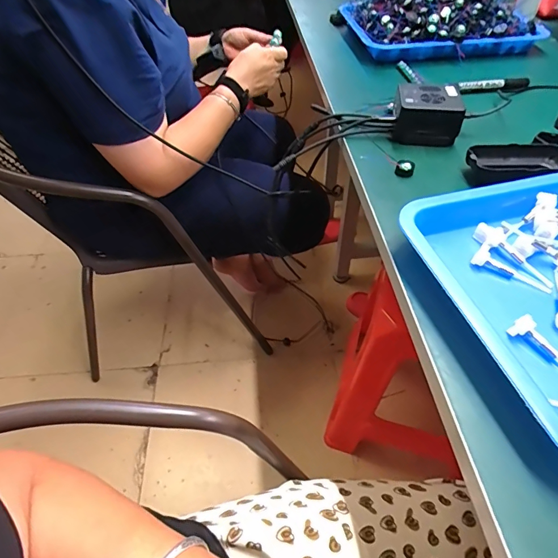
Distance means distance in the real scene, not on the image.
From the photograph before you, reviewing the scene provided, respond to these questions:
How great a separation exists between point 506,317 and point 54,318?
4.967 feet

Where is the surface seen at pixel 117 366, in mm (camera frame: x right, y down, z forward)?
(-500, 270, 1220)

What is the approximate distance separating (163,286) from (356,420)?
0.856 m

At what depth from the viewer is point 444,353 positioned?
0.305m

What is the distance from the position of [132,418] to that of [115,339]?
99.4 cm

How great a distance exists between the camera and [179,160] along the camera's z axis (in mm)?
703

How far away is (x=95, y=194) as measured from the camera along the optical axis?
693 mm

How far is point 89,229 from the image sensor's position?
0.802 meters

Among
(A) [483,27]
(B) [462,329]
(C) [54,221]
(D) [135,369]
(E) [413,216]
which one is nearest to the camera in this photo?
(B) [462,329]

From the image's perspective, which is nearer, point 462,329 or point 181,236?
point 462,329

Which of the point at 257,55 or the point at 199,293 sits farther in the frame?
the point at 199,293

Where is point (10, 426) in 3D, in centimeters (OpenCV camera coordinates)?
(-24.9, 13.7, 36.6)

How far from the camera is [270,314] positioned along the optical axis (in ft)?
3.950

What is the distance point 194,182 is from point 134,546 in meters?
0.617

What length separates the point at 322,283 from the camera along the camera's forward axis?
142.0 cm

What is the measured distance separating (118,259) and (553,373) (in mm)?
835

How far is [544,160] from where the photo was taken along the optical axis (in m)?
0.464

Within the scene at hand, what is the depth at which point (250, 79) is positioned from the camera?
28.42 inches

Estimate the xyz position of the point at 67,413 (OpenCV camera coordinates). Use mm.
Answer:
(-203, 130, 381)

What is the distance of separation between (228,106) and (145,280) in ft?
2.766

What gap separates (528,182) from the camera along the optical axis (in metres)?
0.395

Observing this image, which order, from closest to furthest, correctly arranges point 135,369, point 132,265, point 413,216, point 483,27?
point 413,216
point 483,27
point 132,265
point 135,369

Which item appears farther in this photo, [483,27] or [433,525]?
[483,27]
